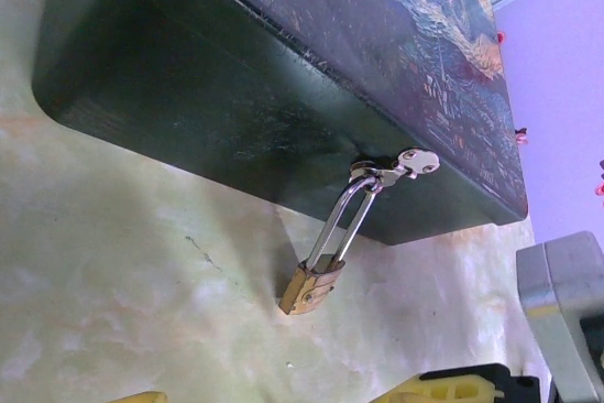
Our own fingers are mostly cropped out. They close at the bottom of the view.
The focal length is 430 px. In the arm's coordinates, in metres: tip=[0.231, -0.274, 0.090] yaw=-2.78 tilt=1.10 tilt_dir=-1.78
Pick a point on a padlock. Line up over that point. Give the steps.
Padlock: at (315, 274)
Where the gripper would land: (114, 390)
Gap right in the picture ~ 0.075 m
Gap up in the picture ~ 0.052 m
Picture right, in the arm's axes = (cos(yaw), sin(yaw)) = (cos(-2.78), sin(-2.78)) = (-0.935, -0.354)
Picture up, in the arm's axes = (-sin(yaw), cos(yaw)) = (0.354, -0.935)
Move = gap right * picture right + gap up * picture up = 0.075 * (-0.935, -0.354) + 0.052 * (0.354, -0.935) = (-0.052, -0.075) m
New position = tip + move = (0.231, -0.274) + (-0.052, -0.075) = (0.179, -0.349) m
Distance to move = sqrt((-0.052)**2 + (-0.075)**2) = 0.091 m
Already lined up (within 0.02 m)? 0.091 >= 0.02, so no
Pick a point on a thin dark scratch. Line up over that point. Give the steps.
Thin dark scratch: at (208, 258)
Where the gripper would land: (114, 390)
Gap right in the picture ~ 0.034 m
Gap up in the picture ~ 0.056 m
Picture right, in the arm's axes = (cos(yaw), sin(yaw)) = (cos(-2.78), sin(-2.78)) = (-0.935, -0.354)
Picture up, in the arm's axes = (-sin(yaw), cos(yaw)) = (0.354, -0.935)
Move = gap right * picture right + gap up * picture up = 0.034 * (-0.935, -0.354) + 0.056 * (0.354, -0.935) = (-0.012, -0.064) m
New position = tip + move = (0.231, -0.274) + (-0.012, -0.064) = (0.219, -0.338) m
Distance to move = sqrt((-0.012)**2 + (-0.064)**2) = 0.065 m
Already lined up (within 0.02 m)? 0.065 >= 0.02, so no
